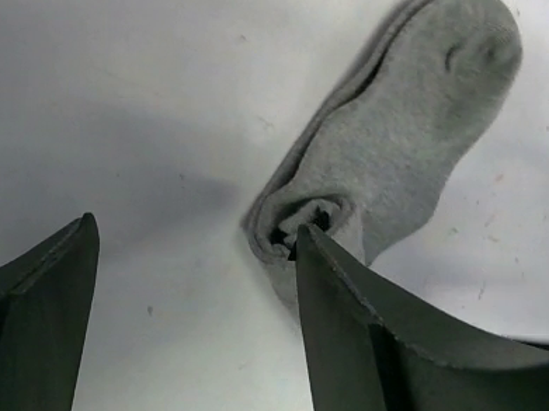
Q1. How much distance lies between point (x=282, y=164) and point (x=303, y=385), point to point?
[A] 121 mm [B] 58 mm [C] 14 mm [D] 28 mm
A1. [A] 121 mm

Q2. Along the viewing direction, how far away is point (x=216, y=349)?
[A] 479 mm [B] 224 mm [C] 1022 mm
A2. [B] 224 mm

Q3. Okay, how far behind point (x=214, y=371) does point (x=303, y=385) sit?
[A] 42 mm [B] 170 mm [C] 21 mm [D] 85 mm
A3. [A] 42 mm

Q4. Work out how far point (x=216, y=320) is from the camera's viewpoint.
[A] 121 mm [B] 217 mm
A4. [B] 217 mm

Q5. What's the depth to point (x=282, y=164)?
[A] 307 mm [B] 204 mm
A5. [B] 204 mm

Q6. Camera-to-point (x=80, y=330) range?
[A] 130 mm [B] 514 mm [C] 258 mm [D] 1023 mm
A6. [A] 130 mm

